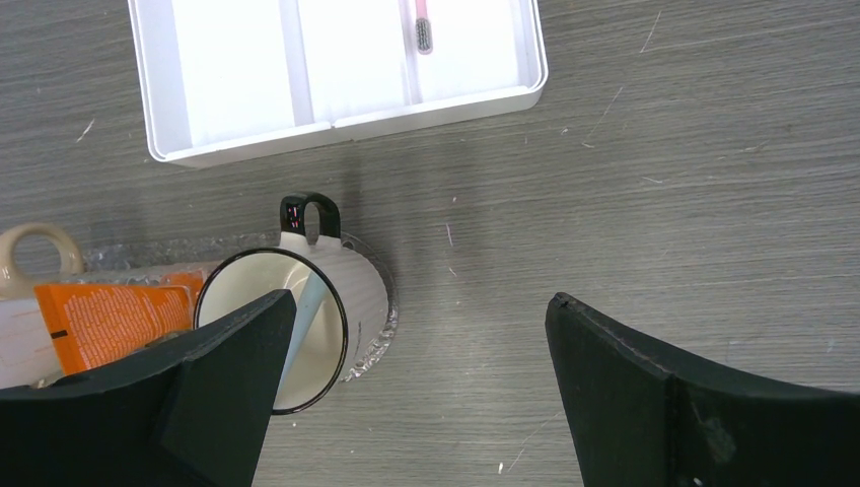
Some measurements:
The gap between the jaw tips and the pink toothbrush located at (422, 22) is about 234 millimeters.
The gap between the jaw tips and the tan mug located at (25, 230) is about 306 millimeters.
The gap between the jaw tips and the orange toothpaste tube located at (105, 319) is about 161 millimeters.
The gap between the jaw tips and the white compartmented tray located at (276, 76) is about 251 millimeters.
